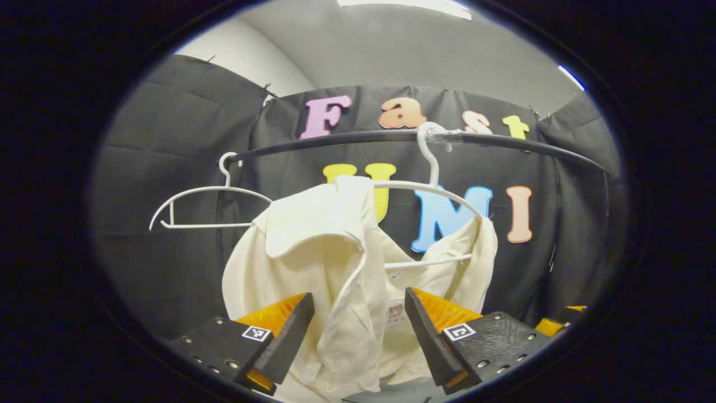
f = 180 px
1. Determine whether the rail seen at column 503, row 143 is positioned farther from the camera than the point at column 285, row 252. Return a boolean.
true
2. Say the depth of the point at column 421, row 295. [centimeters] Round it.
13 centimeters
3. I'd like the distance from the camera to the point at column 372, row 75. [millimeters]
1978 millimeters
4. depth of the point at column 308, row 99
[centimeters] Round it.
100 centimeters
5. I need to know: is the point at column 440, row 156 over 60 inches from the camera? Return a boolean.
false
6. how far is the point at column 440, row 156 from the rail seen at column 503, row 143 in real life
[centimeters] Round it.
64 centimeters
